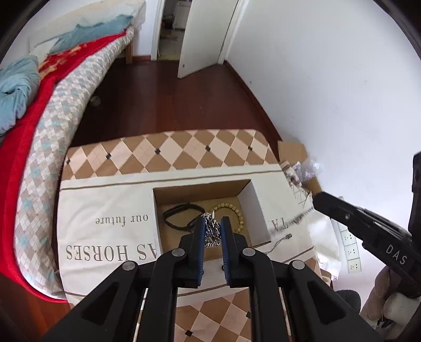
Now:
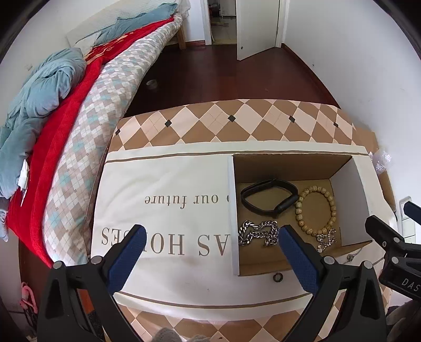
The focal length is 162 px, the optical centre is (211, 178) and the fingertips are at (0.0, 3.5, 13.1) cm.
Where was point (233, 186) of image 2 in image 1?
[155, 211]
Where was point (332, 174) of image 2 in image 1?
[238, 193]
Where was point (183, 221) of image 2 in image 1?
[124, 235]
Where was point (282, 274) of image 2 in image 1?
[203, 270]
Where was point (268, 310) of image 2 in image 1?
[198, 297]
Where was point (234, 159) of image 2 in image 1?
[154, 191]
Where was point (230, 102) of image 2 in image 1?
[157, 136]
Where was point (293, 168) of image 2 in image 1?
[201, 192]
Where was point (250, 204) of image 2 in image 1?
[169, 223]
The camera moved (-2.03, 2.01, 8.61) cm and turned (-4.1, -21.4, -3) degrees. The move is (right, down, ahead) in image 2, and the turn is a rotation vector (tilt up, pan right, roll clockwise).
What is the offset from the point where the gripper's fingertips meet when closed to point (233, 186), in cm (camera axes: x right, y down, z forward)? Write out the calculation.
In image 1: (155, 211)
Lens distortion: too large to triangulate
Estimated depth ≈ 15.4 cm
Right of the camera = (x − centre x) × depth ÷ focal length = (233 − 211) × 15.4 ÷ 162 = 2.1 cm
Down from the camera = (y − centre y) × depth ÷ focal length = (186 − 178) × 15.4 ÷ 162 = 0.8 cm
From the fingertips = (right, down, depth) − fingertips = (2.1, 0.8, 15.4) − (0.0, 3.5, 13.1) = (2.1, -2.7, 2.3) cm
Between the fingers? no
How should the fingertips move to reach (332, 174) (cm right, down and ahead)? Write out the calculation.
In image 1: (238, 193)
Lens distortion: too large to triangulate
Estimated depth ≈ 20.7 cm
Right of the camera ≈ 19.3 cm
Down from the camera ≈ -0.6 cm
From the fingertips = (right, down, depth) − fingertips = (19.3, -0.6, 20.7) − (0.0, 3.5, 13.1) = (19.3, -4.1, 7.6) cm
Between the fingers? no
